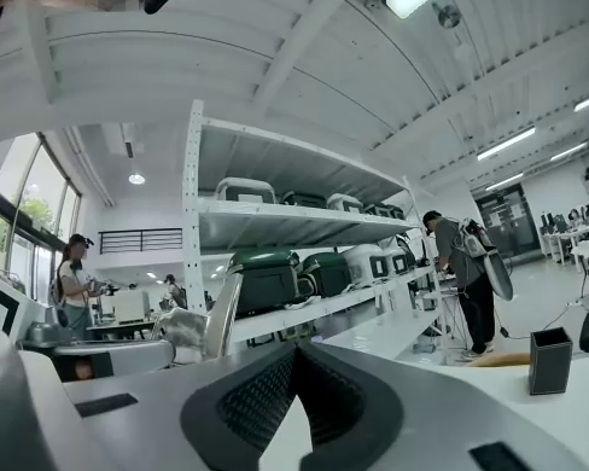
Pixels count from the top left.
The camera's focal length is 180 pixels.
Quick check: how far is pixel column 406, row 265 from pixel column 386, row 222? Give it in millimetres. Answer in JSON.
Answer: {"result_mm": 465}
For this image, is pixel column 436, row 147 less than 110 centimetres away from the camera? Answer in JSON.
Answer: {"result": false}
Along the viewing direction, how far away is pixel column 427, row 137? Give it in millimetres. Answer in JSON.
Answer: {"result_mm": 2292}
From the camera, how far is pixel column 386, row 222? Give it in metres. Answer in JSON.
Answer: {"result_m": 1.156}
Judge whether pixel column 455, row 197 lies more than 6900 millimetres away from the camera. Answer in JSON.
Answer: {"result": false}
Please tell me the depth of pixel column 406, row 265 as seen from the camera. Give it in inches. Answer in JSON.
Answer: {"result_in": 52.3}
